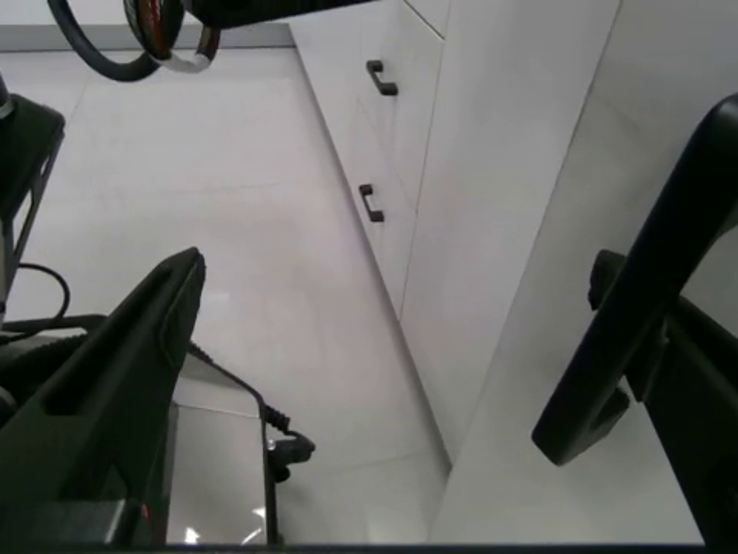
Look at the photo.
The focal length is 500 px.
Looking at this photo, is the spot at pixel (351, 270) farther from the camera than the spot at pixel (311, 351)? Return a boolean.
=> True
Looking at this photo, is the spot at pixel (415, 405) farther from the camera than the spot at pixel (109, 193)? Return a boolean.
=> False
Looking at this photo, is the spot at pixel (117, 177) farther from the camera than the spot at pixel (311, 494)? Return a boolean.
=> True
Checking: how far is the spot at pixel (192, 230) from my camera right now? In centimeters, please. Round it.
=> 118 centimeters or so.
